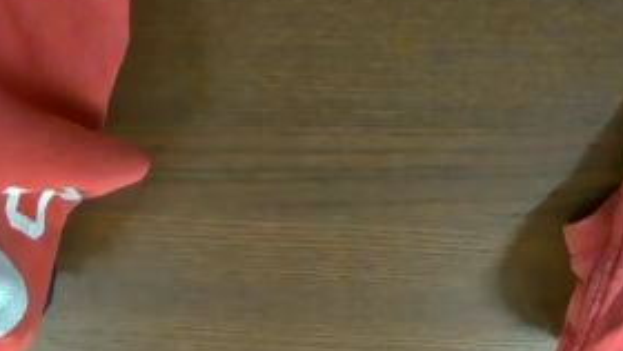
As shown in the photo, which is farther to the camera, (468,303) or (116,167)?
(468,303)

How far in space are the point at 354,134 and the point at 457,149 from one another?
41mm

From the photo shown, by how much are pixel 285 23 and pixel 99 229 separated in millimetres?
111

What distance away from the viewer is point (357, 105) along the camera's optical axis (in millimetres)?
285

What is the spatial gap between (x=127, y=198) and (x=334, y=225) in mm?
84

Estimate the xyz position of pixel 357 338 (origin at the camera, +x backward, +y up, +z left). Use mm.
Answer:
(-304, -70, -20)

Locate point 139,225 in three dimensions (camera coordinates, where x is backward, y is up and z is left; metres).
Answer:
(-0.294, -0.021, 0.070)

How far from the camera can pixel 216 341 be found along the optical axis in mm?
304

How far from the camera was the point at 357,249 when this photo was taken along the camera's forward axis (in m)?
0.296

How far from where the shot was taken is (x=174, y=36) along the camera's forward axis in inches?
10.99

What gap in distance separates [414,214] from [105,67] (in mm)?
130

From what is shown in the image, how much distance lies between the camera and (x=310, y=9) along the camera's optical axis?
278mm

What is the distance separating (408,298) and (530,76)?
10.1cm

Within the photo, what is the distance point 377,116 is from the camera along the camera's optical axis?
285 millimetres

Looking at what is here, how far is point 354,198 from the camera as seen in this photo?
292 mm

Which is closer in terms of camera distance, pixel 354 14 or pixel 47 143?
pixel 47 143

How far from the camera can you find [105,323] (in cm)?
30.2

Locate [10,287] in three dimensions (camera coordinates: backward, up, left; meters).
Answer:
(-0.227, -0.036, 0.095)

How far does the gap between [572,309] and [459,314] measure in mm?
46

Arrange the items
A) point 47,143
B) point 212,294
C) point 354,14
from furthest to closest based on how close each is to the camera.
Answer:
point 212,294
point 354,14
point 47,143

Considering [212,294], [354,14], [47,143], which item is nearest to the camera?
[47,143]

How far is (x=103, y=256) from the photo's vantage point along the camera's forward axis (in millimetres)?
296
